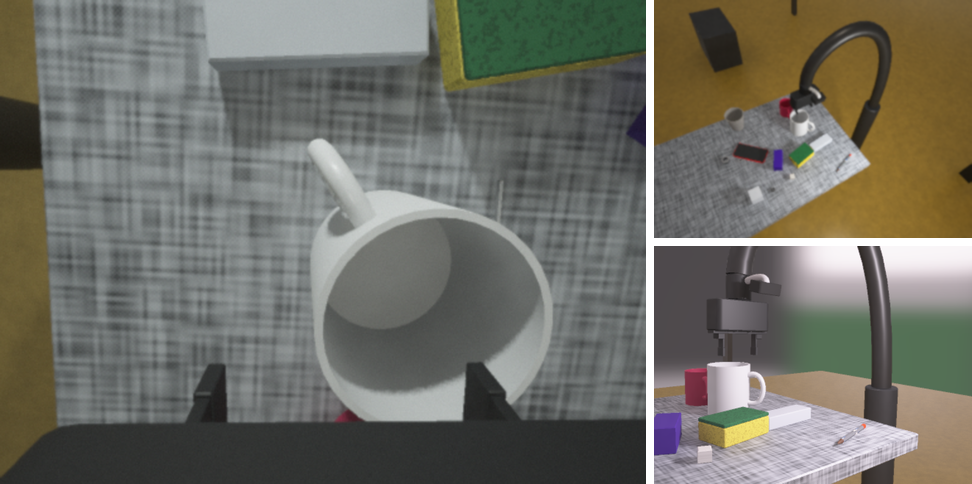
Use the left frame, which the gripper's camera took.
Do I correct left or right to get aligned with the sponge at (x=534, y=39)?

right

how far to the block at (x=314, y=33) from the fingertips
Use meters.

0.165 m

Quick check: fingertips to the sponge at (x=534, y=39), along the approach axis, how far in meters?

0.086 m

